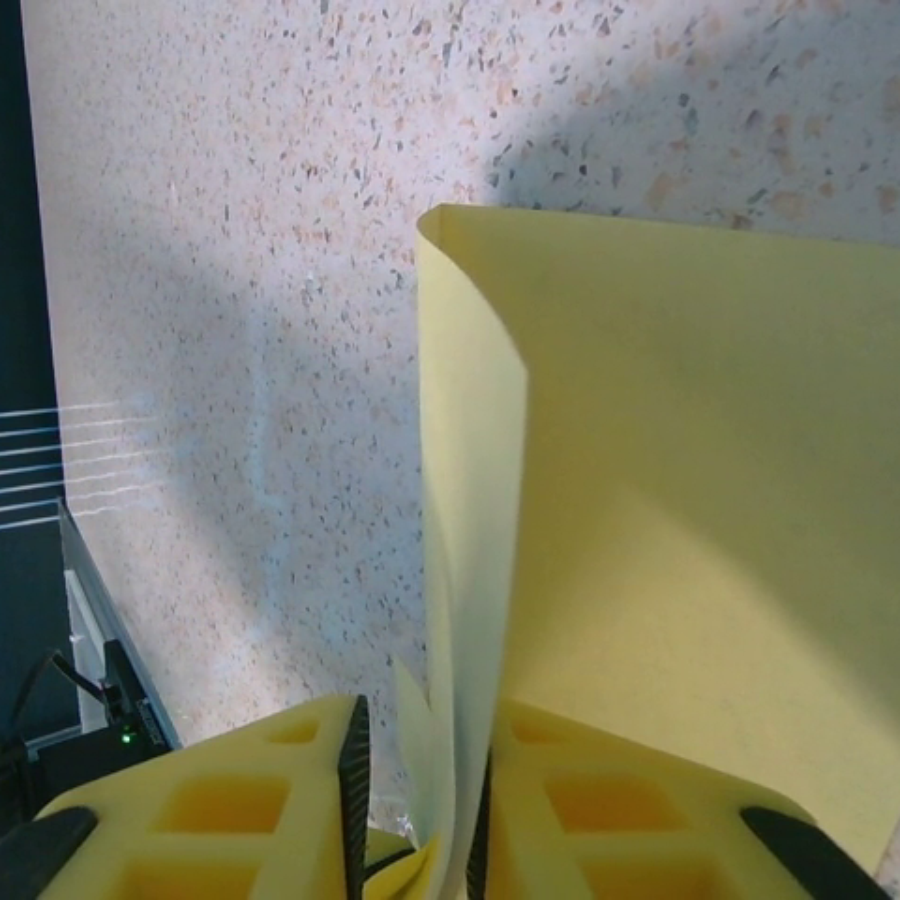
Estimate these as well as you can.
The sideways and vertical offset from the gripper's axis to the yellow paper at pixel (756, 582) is 48 mm right and 12 mm up.
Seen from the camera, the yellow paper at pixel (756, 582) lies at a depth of 102 mm.
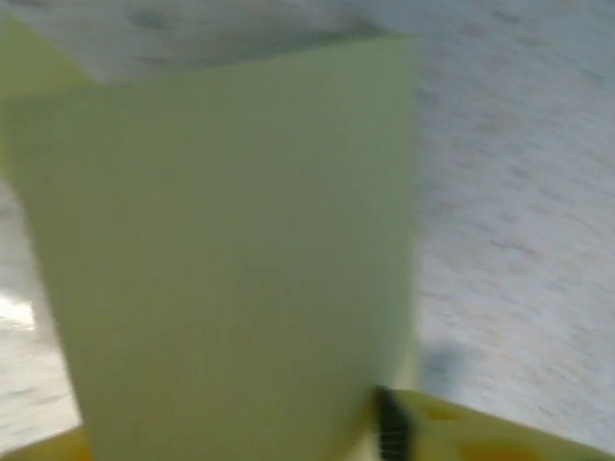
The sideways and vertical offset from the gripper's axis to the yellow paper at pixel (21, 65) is 48 mm left and 61 mm up.
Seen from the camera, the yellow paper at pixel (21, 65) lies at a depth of 83 mm.
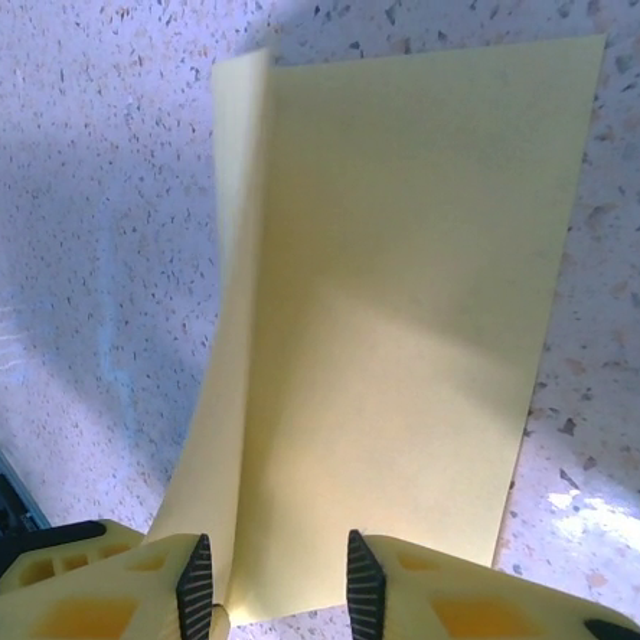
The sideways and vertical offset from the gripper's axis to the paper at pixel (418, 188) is 29 mm right and 51 mm up.
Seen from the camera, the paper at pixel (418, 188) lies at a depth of 116 mm.
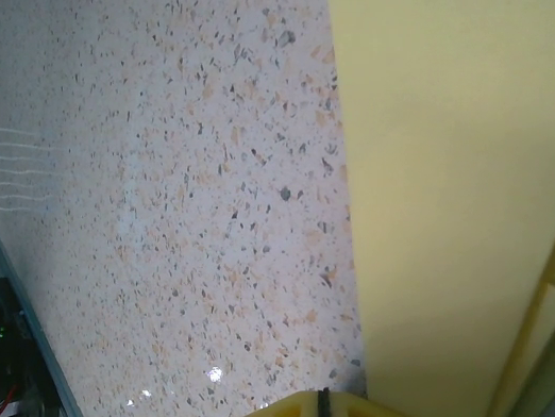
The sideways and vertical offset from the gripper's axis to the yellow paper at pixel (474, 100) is 25 mm right and 65 mm up.
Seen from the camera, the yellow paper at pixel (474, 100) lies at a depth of 70 mm.
